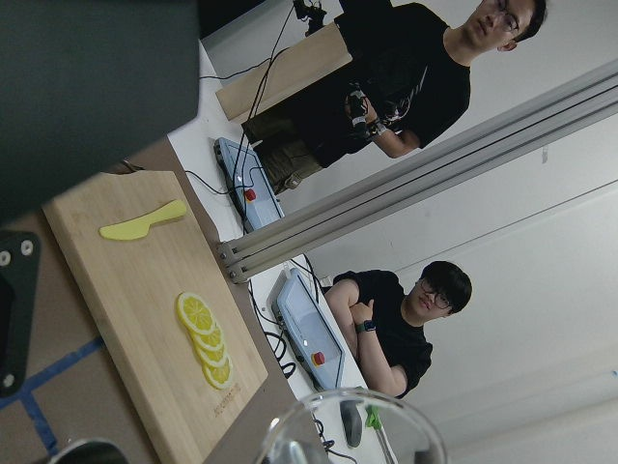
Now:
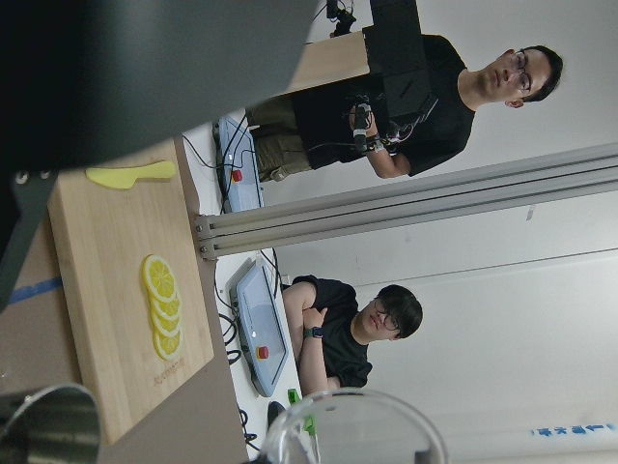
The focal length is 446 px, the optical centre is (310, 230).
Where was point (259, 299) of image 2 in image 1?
[302, 307]
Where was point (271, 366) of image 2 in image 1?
[331, 370]
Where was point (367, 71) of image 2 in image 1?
[350, 58]
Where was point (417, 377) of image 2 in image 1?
[482, 345]
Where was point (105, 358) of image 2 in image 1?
[161, 402]
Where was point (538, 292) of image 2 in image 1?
[584, 230]
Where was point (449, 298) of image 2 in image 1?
[494, 258]
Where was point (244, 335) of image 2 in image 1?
[296, 346]
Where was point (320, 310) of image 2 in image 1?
[366, 303]
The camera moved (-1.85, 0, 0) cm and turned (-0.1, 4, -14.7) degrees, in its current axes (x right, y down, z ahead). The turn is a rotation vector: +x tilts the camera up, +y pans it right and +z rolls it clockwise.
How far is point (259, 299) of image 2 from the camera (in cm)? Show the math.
In image 1: (302, 307)
Lens distortion: small
Corrected for the turn = (302, 307) rotated by (0.1, -4, 14.7) degrees = (252, 298)
Shift in x = 252 - 259 = -7 px, too small to triangulate
Depth ~ 113.3 cm
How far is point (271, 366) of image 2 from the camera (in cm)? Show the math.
In image 1: (331, 370)
Lens distortion: small
Corrected for the turn = (331, 370) rotated by (0.1, -4, 14.7) degrees = (264, 366)
Shift in x = 264 - 271 = -7 px, too small to triangulate
Depth ~ 112.8 cm
